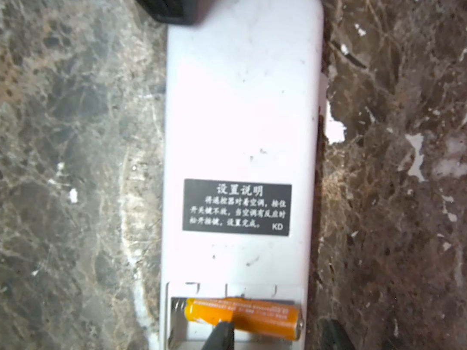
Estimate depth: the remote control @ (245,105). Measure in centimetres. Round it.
10 centimetres.

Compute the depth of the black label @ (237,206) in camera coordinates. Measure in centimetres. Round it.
Roughly 10 centimetres from the viewpoint.

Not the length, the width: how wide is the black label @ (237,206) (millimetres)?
The black label @ (237,206): about 17 millimetres.

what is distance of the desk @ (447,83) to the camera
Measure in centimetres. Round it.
12 centimetres or so.

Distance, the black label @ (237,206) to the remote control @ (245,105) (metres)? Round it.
About 0.03 metres, straight-line.

